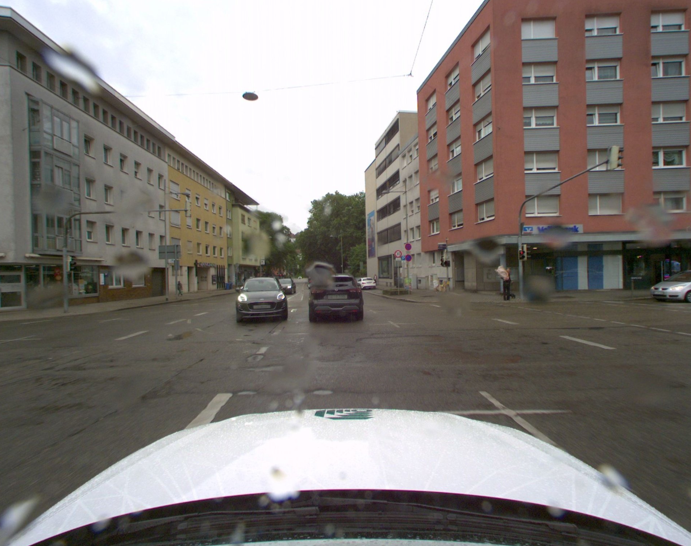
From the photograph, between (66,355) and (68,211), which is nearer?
(66,355)

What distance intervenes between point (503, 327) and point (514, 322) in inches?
45.2

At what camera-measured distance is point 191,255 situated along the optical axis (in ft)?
132

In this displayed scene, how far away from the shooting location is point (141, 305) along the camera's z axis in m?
23.8

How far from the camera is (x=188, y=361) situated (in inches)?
251

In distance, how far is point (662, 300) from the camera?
16.7 metres

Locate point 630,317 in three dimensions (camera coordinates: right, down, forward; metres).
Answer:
(8.70, 1.35, 10.93)

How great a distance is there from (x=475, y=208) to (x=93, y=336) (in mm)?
22981

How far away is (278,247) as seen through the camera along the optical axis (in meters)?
78.9

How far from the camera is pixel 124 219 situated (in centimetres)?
2784

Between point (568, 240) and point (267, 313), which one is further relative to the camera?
point (568, 240)

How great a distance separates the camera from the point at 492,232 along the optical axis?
23.0m

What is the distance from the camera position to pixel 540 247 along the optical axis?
27295 mm

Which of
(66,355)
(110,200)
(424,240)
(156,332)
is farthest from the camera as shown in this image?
(424,240)

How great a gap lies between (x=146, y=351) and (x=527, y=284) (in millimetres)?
24887

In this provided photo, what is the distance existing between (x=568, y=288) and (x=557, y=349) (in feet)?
61.2

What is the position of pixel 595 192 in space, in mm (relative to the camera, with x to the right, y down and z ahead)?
(15627, -4949, 22431)

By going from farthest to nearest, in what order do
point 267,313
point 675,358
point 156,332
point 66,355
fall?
1. point 267,313
2. point 156,332
3. point 66,355
4. point 675,358

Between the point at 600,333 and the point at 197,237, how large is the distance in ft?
136

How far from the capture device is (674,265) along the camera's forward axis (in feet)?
86.7

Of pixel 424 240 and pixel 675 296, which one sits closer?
pixel 675 296

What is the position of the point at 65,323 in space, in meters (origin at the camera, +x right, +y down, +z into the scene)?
(-10.54, 1.87, 12.97)

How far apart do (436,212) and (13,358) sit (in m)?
28.8
